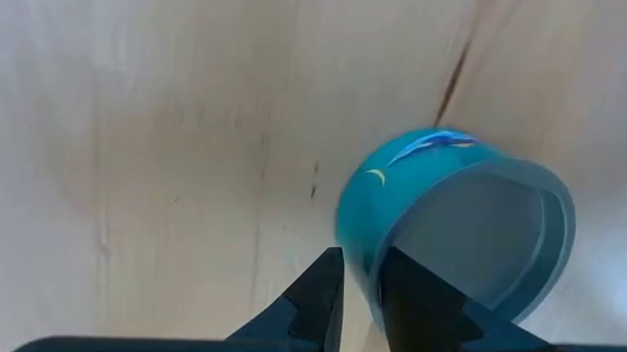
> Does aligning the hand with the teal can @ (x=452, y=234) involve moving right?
yep
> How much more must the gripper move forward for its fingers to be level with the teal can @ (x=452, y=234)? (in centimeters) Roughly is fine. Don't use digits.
two centimetres
